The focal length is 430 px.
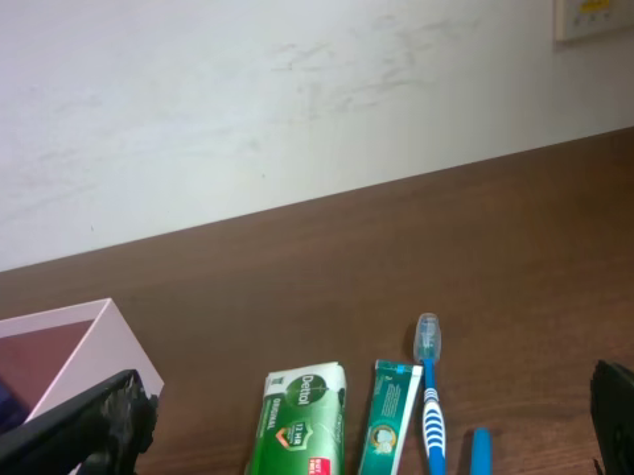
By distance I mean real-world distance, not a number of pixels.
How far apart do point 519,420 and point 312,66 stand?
1.521 ft

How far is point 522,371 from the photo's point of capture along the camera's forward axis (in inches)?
11.17

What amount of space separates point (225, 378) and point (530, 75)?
532 millimetres

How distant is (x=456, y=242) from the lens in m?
0.441

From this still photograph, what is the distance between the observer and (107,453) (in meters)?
0.078

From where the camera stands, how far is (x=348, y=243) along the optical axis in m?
0.497

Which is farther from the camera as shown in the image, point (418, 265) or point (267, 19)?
point (267, 19)

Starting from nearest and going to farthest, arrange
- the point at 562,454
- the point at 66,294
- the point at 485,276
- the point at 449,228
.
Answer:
1. the point at 562,454
2. the point at 485,276
3. the point at 449,228
4. the point at 66,294

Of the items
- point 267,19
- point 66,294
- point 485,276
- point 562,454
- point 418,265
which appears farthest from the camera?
point 66,294

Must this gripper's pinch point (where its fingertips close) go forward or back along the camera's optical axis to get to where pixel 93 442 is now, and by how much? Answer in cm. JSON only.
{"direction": "back", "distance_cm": 2.1}

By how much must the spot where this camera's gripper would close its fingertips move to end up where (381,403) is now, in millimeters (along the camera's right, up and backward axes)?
(34, -73, -180)

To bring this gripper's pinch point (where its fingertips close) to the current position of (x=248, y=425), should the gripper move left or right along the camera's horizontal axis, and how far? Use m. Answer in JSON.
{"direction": "left", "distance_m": 0.055}

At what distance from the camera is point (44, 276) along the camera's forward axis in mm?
627

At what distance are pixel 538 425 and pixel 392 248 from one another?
242 millimetres

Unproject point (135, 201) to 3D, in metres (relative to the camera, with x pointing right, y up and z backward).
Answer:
(-0.257, 0.052, -0.631)

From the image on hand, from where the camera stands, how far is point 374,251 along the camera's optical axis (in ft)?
1.527

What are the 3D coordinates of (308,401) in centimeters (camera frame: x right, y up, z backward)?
(-0.5, -10.4, -27.2)

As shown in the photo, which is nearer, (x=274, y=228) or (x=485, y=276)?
(x=485, y=276)

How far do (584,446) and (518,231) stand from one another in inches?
9.55

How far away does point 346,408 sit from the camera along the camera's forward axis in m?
0.297

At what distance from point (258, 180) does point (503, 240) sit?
0.346 m

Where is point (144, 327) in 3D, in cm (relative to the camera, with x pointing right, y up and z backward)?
(-17.4, -9.2, -44.9)

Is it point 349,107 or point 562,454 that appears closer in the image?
point 562,454

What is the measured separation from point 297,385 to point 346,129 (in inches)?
15.42

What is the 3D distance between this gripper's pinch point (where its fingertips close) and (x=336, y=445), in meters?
0.174

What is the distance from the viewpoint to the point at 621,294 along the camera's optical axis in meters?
0.319

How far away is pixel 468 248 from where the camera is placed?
0.425 m
